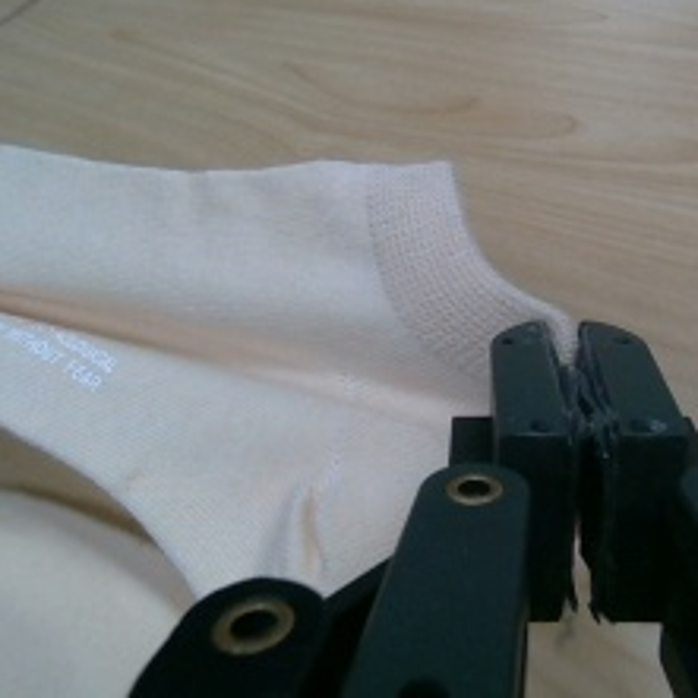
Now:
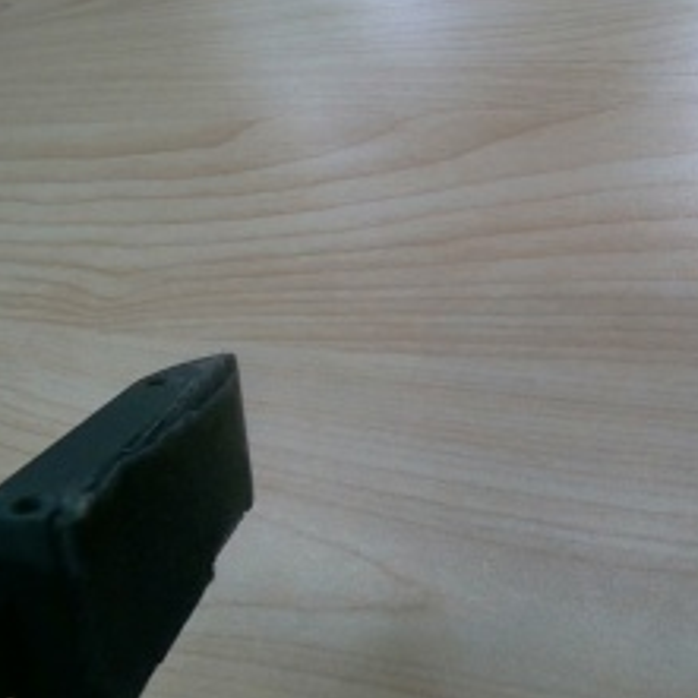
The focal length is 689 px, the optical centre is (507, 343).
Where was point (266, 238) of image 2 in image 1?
out of view
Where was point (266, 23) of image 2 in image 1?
out of view
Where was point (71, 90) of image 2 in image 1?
out of view
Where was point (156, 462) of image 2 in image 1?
on the gripper
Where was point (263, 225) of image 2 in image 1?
out of view
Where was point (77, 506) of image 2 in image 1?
on the gripper
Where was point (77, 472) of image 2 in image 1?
on the gripper
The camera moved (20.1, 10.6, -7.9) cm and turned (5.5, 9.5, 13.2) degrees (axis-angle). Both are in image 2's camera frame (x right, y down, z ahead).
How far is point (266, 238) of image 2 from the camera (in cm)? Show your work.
Match in image 1: out of view, so can't triangulate
Depth by eye ≈ 17.9 cm
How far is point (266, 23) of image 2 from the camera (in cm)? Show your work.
Match in image 1: out of view, so can't triangulate
Depth by eye ≈ 25.6 cm
